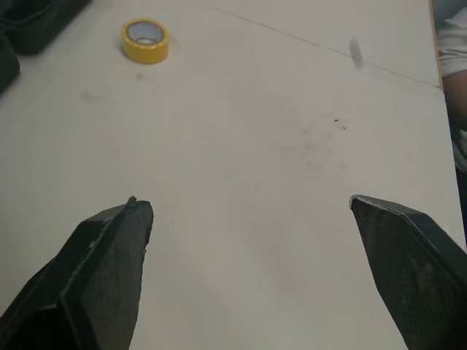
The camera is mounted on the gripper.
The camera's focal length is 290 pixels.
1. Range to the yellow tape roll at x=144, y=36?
The camera is 29.0 cm from the yellow tape roll at x=144, y=36.
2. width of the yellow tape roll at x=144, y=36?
Best guess: 4.4 cm.
